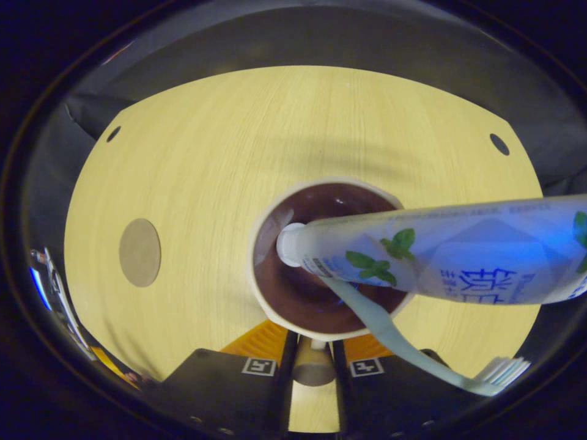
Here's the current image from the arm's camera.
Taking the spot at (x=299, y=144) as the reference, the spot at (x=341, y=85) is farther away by 3.0 cm.
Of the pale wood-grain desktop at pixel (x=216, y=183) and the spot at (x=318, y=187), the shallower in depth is the spot at (x=318, y=187).
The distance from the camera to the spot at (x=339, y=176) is 17.9 cm.
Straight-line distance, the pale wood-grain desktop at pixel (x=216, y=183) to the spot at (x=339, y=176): 12.4 cm.
